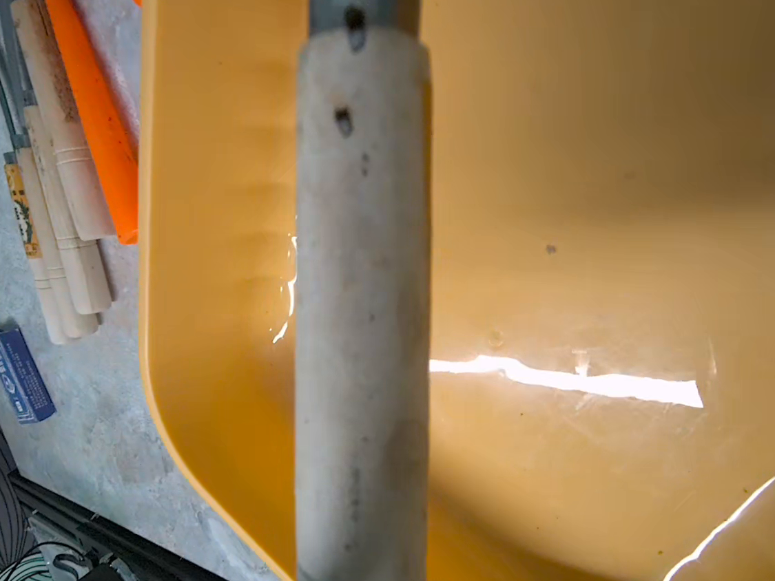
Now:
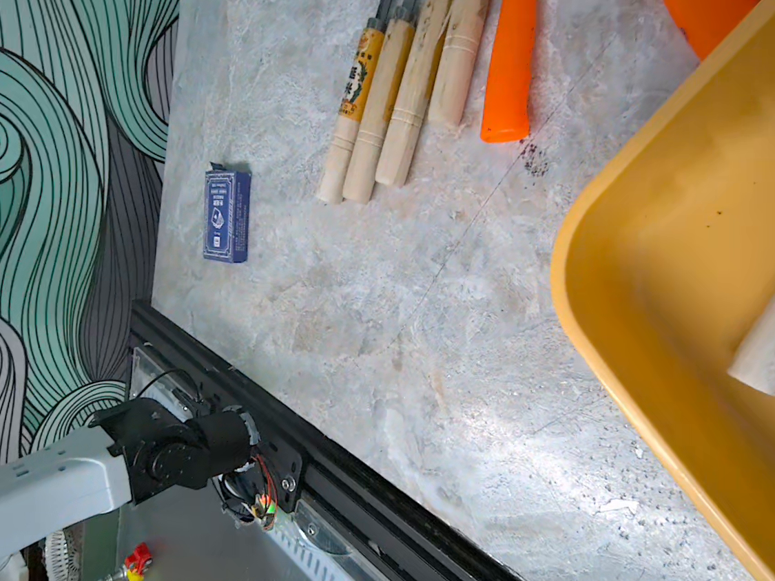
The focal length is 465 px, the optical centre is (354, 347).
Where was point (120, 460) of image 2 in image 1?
out of view
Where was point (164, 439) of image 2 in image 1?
out of view
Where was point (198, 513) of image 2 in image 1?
out of view
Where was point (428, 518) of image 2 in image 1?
out of view
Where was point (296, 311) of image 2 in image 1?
[109, 446]
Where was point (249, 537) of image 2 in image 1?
out of view
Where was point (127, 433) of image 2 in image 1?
out of view
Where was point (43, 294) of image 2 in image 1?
out of view
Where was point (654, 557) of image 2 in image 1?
out of view
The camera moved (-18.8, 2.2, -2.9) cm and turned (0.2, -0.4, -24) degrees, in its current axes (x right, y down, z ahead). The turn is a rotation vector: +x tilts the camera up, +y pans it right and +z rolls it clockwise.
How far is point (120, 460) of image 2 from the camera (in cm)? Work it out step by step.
In image 1: out of view, so can't triangulate
Depth ≈ 40.0 cm
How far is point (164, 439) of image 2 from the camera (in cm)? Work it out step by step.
In image 1: out of view, so can't triangulate
Depth ≈ 42.6 cm
